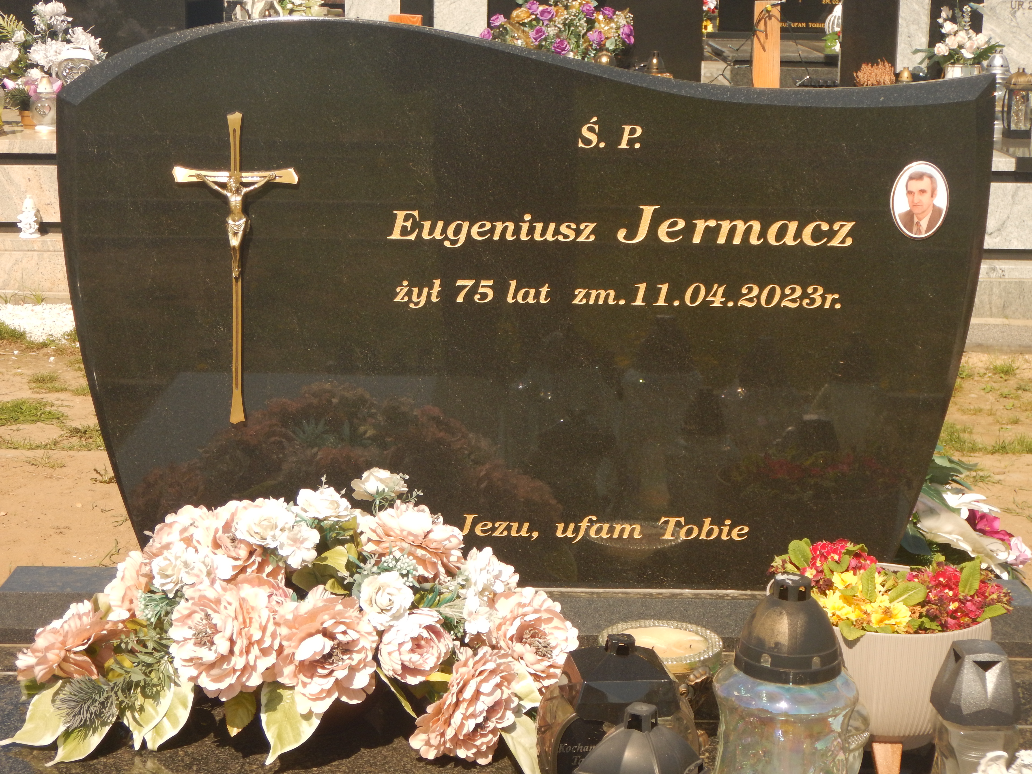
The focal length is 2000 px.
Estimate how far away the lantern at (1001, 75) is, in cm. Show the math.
Edge pixels: (988, 58), (1001, 131)
Physical size ≈ 26.5 cm
Apparent size = sqrt((1001 - 988)^2 + (131 - 58)^2) = 74 px
Depth = focal length * physical size / apparent size = 2000 * 26.5 / 74 = 716.2 cm
